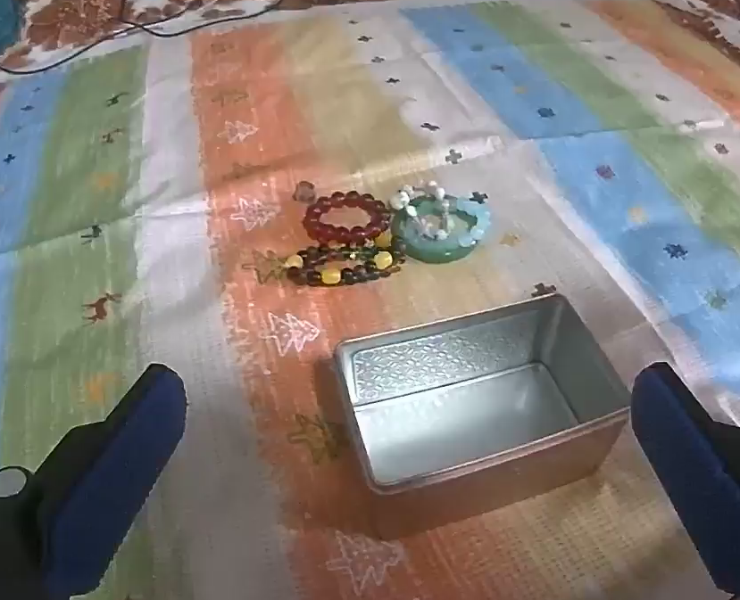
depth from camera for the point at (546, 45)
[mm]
681 millimetres
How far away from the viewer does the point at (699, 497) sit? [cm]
7.8 centimetres
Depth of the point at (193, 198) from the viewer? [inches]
18.2 inches
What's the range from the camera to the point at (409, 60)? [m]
0.636 metres
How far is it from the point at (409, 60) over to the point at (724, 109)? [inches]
17.1 inches
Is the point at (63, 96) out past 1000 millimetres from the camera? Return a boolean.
false
